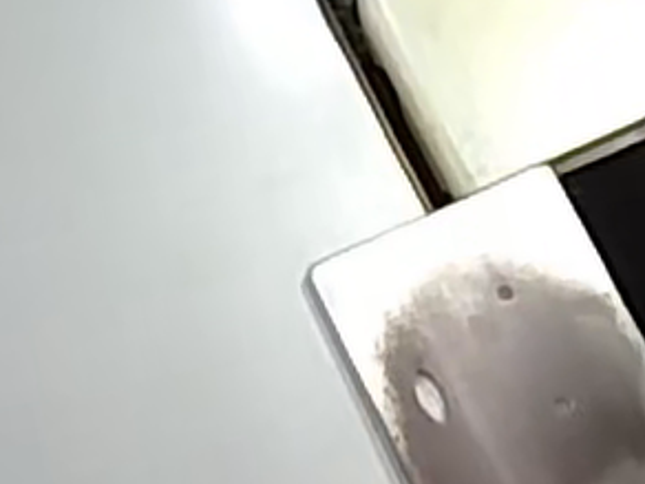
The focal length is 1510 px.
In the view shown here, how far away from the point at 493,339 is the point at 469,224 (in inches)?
0.91

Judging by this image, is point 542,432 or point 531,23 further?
point 531,23

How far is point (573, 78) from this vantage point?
29.2cm

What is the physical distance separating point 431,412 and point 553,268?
0.035 m

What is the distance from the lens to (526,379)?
0.883 ft

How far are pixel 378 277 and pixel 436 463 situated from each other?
36 millimetres

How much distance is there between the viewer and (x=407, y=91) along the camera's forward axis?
0.294 metres

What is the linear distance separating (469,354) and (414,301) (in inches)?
0.55

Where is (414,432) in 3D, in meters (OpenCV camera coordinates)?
(0.016, 0.034, 0.267)

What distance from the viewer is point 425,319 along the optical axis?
0.897 feet

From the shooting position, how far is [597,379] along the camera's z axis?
0.268 metres

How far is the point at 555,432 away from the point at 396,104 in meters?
0.073

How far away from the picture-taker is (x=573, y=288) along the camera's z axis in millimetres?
273

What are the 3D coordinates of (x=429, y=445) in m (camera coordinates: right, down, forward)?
(0.019, 0.036, 0.266)

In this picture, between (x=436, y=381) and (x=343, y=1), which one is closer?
(x=436, y=381)

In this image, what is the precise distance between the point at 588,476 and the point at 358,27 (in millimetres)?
101

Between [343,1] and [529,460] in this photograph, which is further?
[343,1]

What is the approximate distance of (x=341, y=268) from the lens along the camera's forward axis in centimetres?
27.8

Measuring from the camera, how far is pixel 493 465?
263mm

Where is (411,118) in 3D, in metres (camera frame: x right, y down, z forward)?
(0.017, -0.024, 0.293)

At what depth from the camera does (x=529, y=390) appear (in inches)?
10.55
